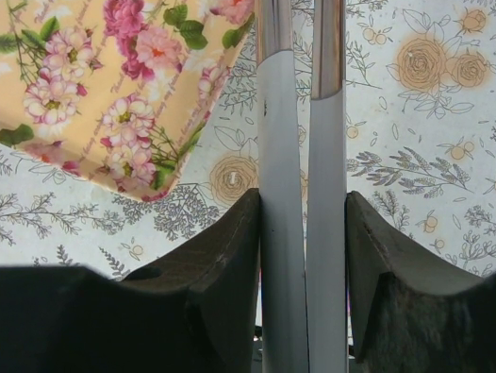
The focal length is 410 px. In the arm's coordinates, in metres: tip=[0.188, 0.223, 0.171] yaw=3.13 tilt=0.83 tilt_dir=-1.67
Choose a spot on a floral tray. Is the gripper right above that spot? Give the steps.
Floral tray: at (78, 18)
Going straight down, the gripper lands at: (304, 201)
Offset right in the image ≈ -0.148 m
Offset up in the image ≈ 0.108 m
Image right, in the arm's axes = (cos(yaw), sin(yaw)) = (cos(3.13), sin(3.13)) = (-1.000, 0.012)
Image up, in the arm's axes = (-sin(yaw), cos(yaw)) = (-0.012, -1.000)
Move = offset right * image right + offset up * image up = -0.148 * (-1.000, 0.012) + 0.108 * (-0.012, -1.000) = (0.147, -0.110) m
Target = tip + move = (0.188, 0.223) + (0.147, -0.110) = (0.335, 0.113) m
Distance to move = sqrt(0.147^2 + (-0.110)^2) = 0.184 m
Lined up (within 0.02 m)? 0.184 >= 0.02, so no
